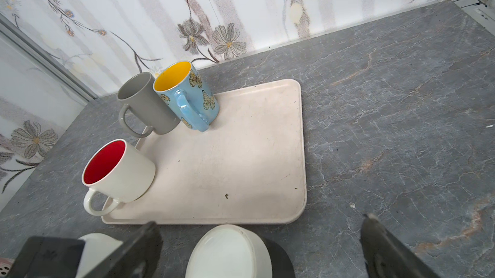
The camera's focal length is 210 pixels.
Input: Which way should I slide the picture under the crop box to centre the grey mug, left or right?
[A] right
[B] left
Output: [A]
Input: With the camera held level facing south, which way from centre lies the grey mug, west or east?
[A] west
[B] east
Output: [B]
